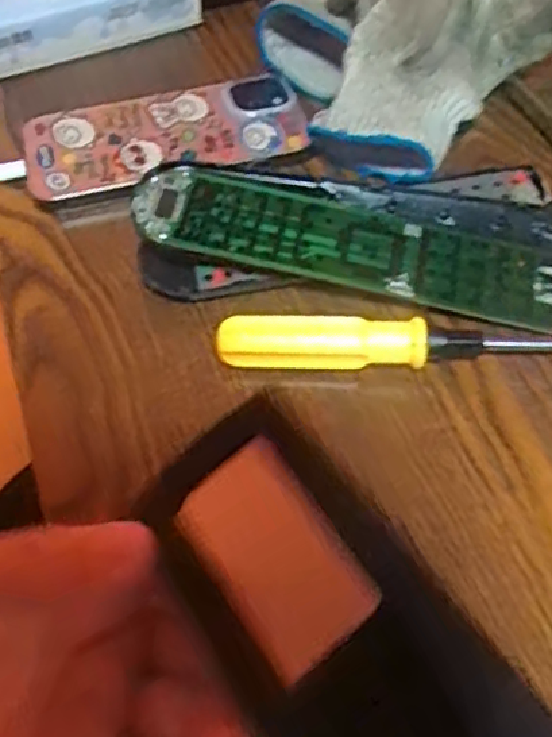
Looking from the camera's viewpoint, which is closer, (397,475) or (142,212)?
(397,475)

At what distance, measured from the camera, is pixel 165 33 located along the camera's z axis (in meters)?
0.453

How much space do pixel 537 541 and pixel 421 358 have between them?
0.077 m

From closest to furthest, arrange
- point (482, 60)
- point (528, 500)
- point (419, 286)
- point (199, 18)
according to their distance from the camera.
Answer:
point (528, 500), point (419, 286), point (482, 60), point (199, 18)

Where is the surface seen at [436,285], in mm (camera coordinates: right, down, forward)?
(66, -34, 320)

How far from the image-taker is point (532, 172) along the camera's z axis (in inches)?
14.49

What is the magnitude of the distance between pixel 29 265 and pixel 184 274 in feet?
0.246

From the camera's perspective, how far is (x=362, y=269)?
321 millimetres

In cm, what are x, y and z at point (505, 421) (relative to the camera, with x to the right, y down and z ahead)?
(8.6, 2.0, 29.7)

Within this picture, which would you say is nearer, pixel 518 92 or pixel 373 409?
pixel 373 409

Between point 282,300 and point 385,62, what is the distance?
4.91 inches

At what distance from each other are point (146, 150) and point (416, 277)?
0.155 m

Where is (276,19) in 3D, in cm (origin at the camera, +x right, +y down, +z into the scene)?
(0.0, -18.5, 40.2)

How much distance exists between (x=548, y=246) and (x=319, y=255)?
0.325 ft

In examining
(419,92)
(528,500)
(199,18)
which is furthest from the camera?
(199,18)

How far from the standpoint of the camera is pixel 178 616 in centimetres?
21.1

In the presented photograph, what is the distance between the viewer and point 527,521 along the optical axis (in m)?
0.275

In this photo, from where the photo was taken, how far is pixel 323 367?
0.310m

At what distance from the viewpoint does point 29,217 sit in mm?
369

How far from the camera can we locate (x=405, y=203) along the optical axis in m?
0.336

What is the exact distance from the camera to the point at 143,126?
389 mm

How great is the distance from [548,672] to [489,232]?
173 millimetres
